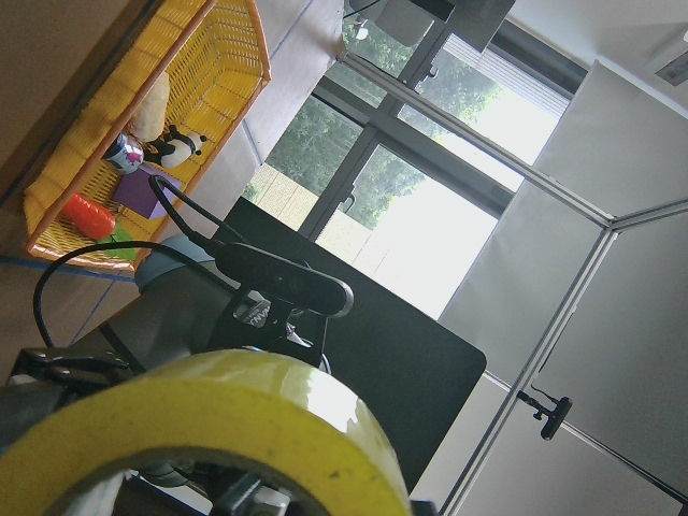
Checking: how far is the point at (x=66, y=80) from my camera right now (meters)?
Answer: 0.517 meters
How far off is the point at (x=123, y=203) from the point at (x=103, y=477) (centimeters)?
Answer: 67.2 centimeters
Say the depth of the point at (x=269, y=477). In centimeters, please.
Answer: 11.7 centimeters
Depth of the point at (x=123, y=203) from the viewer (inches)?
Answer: 28.4 inches
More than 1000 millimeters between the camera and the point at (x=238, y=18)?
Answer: no
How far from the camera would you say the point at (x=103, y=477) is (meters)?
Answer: 0.117 meters
